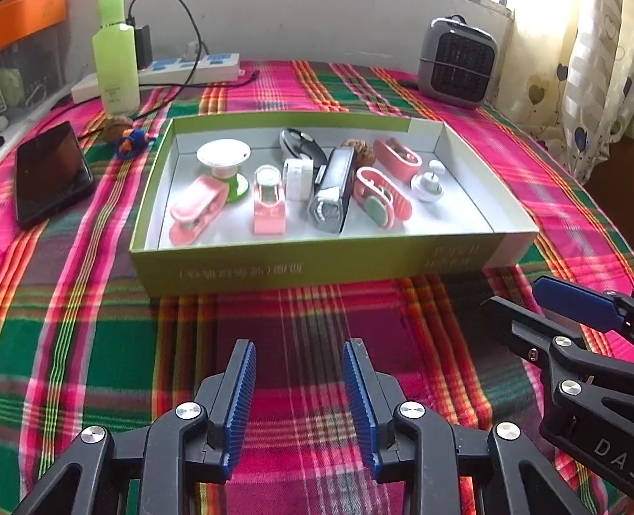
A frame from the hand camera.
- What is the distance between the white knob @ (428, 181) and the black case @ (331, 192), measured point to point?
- 8.5 cm or so.
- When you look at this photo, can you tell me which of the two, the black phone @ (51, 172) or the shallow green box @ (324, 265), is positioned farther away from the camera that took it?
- It would be the black phone.
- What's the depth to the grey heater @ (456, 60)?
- That's 37.3 cm.
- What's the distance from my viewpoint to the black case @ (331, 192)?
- 18.3 cm or so.
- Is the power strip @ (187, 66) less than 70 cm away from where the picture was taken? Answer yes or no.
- Yes
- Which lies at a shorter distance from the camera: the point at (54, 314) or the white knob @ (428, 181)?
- Pretty sure it's the point at (54, 314).
